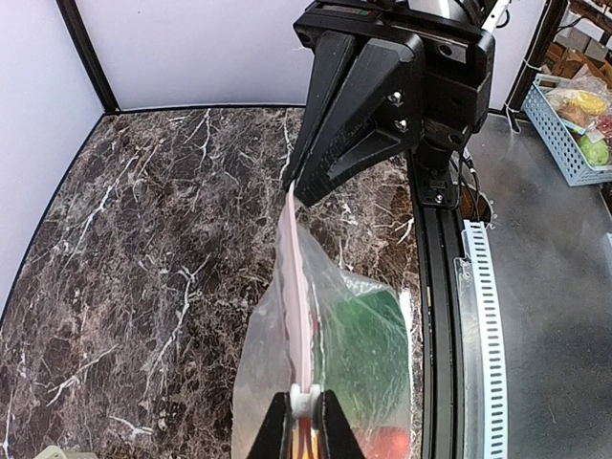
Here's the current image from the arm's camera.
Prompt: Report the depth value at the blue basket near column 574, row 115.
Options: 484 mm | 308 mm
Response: 484 mm

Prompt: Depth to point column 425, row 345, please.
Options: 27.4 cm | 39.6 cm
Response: 39.6 cm

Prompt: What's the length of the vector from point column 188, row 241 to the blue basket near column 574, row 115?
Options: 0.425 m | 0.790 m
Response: 0.790 m

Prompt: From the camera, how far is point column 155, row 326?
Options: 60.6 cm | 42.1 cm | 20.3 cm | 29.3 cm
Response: 42.1 cm

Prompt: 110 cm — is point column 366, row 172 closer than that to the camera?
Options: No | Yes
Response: Yes

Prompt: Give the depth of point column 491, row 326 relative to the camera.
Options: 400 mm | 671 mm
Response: 400 mm

